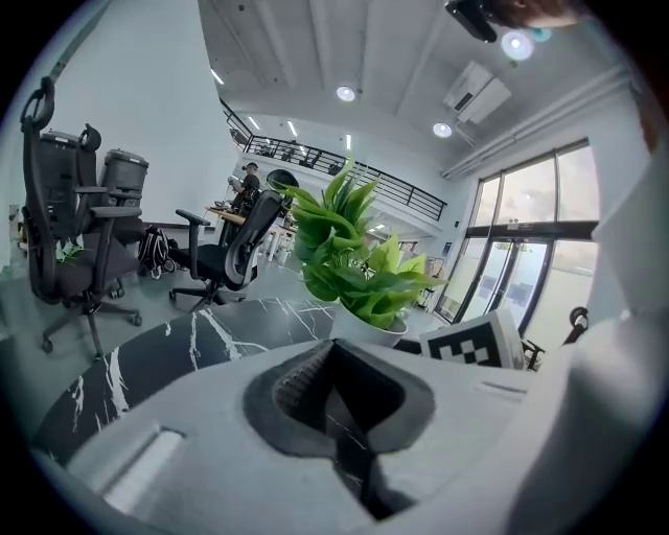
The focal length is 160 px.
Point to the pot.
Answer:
(366,327)

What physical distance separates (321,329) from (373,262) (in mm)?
185

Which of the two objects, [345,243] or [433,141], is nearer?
[345,243]

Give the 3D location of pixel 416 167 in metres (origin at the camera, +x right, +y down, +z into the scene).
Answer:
(2.880, -3.386, 4.627)

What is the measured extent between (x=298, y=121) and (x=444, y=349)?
7488 millimetres

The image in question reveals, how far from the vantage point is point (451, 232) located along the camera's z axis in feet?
13.42

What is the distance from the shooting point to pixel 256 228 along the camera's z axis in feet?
3.40

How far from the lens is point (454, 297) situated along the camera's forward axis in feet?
11.86

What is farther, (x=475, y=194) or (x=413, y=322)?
(x=475, y=194)

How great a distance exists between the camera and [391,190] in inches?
188.97

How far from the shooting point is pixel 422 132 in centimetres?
382.8

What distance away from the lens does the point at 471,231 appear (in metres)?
3.54

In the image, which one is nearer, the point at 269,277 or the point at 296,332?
the point at 296,332

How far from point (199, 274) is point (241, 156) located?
19.171 ft

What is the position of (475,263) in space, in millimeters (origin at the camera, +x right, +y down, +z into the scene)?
(3606, -19, 3242)

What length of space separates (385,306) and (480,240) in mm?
4906

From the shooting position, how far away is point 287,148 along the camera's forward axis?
4.88 m

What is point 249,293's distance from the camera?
1599mm
